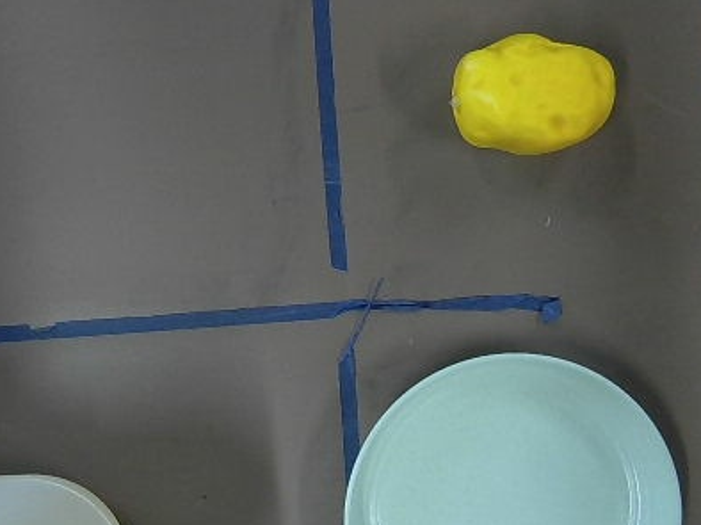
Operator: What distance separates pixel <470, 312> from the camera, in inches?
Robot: 19.8
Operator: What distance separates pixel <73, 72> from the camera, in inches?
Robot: 19.2
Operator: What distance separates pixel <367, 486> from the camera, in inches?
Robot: 19.2
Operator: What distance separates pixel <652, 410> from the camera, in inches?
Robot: 20.0
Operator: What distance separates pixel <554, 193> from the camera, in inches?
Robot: 19.7
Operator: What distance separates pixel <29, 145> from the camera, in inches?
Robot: 19.2
